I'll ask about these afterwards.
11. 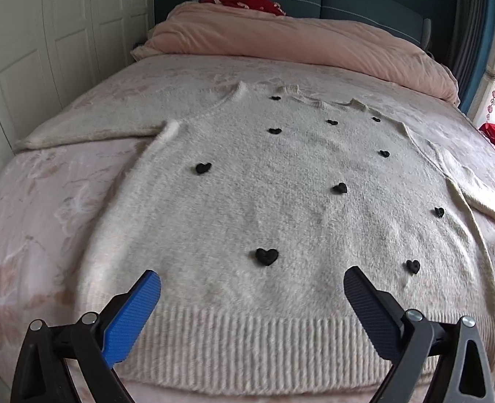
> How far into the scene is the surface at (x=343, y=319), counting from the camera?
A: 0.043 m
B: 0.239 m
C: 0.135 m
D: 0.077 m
C
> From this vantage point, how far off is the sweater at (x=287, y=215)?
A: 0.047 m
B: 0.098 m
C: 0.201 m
C
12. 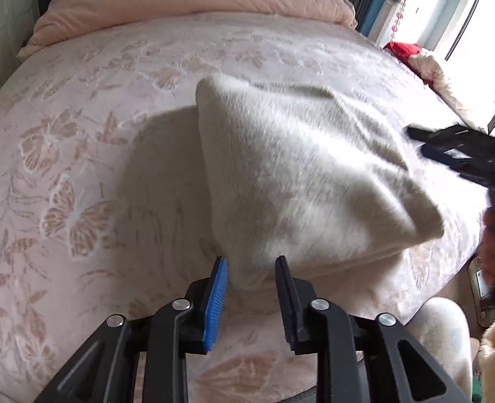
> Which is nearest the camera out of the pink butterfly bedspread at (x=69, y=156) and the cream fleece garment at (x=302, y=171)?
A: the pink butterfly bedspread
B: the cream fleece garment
B
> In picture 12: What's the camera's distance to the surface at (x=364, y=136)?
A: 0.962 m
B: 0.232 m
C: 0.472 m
B
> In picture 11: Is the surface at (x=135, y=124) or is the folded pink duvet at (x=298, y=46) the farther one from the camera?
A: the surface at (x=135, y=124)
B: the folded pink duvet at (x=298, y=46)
B
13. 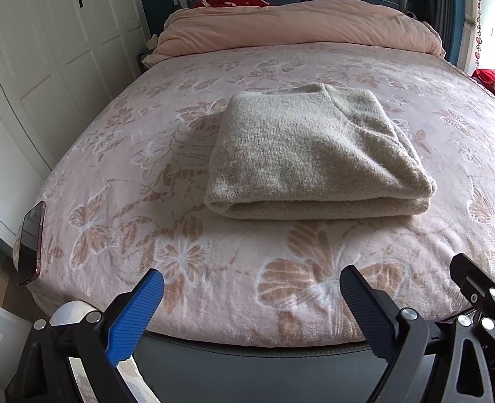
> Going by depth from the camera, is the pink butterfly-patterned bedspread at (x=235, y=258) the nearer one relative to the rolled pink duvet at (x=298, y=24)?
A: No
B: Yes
B
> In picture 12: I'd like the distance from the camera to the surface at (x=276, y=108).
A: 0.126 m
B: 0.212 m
B
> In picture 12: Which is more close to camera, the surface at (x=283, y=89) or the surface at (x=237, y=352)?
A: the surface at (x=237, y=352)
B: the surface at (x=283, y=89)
A
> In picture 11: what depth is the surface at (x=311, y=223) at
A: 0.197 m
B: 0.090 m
A
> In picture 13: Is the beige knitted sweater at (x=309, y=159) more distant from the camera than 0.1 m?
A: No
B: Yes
B
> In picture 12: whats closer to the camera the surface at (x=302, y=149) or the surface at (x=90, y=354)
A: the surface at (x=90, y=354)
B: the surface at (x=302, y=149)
A
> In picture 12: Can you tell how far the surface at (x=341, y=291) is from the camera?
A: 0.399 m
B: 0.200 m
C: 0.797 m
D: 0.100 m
B
